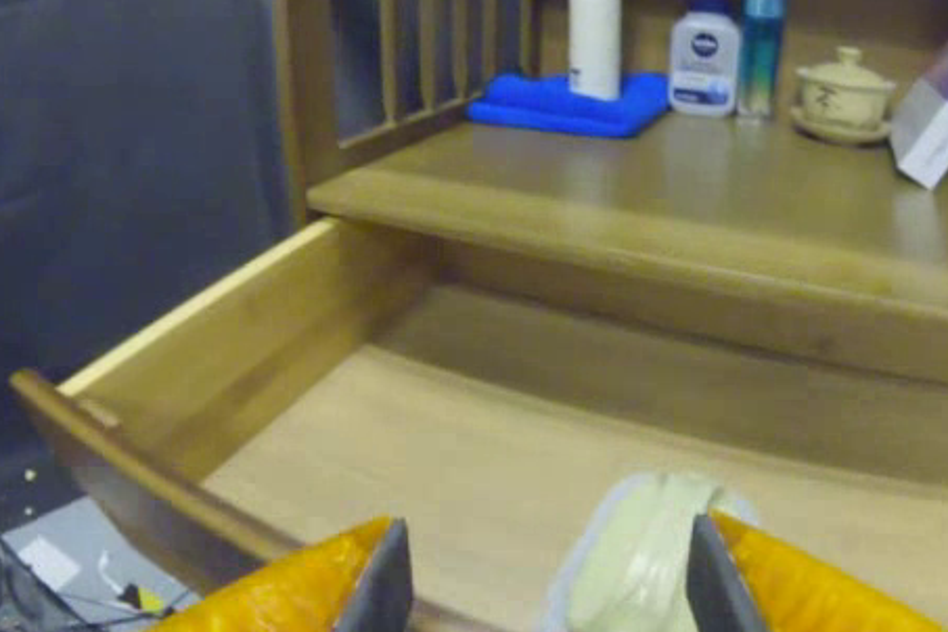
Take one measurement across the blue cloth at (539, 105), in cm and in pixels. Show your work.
Actual size: about 16.3 cm
Edge pixels: (467, 107), (666, 104)
Size in the image = sqrt((666 - 467)^2 + (107 - 104)^2) = 199 px
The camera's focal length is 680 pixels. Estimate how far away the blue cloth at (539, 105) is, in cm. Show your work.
Distance = focal length * actual size / size in the image = 680 * 16.3 / 199 = 55.7 cm
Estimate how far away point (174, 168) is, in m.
1.020
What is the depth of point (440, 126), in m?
0.499
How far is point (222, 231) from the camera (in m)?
1.126
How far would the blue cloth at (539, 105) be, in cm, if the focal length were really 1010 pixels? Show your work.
Distance = focal length * actual size / size in the image = 1010 * 16.3 / 199 = 82.7 cm
